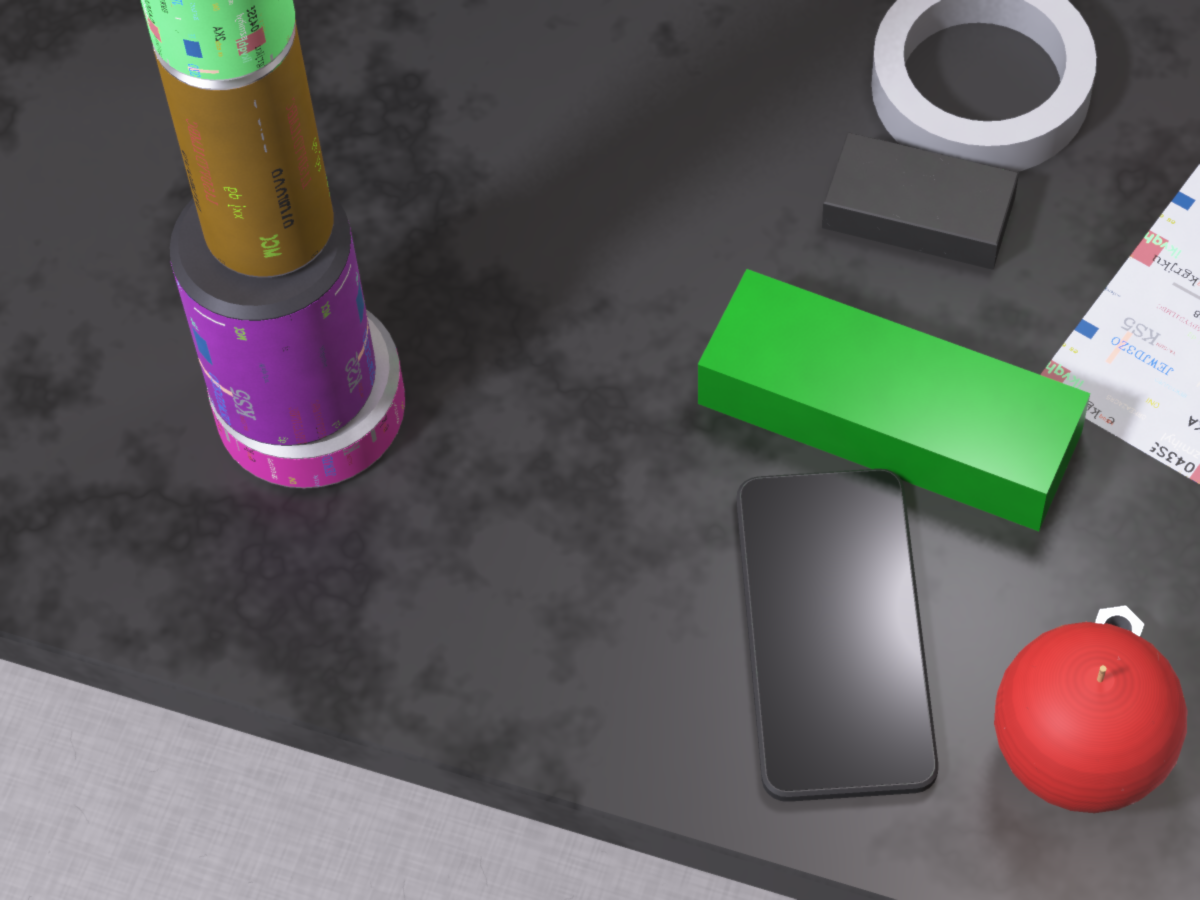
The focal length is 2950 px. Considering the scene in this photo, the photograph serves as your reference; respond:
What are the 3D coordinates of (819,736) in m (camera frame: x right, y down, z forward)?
(0.091, 0.119, 1.229)

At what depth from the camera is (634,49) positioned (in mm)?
1419

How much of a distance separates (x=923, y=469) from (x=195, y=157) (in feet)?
1.167

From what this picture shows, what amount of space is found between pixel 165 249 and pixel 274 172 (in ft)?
0.848

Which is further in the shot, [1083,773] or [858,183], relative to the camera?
[858,183]

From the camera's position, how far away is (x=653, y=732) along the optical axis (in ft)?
4.072

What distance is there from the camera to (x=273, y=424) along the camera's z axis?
4.118ft

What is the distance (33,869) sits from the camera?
1871 mm

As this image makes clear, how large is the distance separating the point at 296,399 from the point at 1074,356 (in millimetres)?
352

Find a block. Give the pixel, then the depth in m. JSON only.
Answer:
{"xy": [892, 398], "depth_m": 1.278}

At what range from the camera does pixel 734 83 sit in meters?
1.407

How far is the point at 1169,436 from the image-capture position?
130.3 centimetres

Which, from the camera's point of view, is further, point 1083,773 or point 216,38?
point 1083,773

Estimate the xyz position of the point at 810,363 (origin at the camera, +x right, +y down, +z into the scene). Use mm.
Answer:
(92, -38, 1289)

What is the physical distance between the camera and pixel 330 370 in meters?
1.233

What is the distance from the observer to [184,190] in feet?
4.550

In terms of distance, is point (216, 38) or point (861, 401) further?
point (861, 401)

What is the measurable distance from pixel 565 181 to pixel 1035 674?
13.88 inches

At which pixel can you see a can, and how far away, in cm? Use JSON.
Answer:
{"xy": [278, 337], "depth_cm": 119.5}
